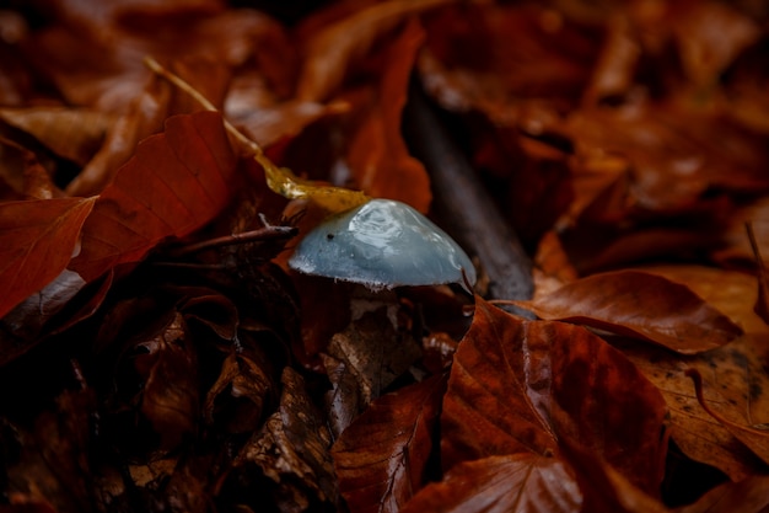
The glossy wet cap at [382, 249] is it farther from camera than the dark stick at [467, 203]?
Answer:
nope
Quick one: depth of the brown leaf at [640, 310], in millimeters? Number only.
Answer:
203
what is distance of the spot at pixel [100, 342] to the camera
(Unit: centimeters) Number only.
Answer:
17.6
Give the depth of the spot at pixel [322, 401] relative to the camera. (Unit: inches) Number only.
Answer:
7.3
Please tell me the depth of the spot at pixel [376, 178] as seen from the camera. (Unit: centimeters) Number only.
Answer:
25.0
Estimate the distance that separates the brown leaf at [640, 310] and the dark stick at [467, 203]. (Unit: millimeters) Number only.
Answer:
76
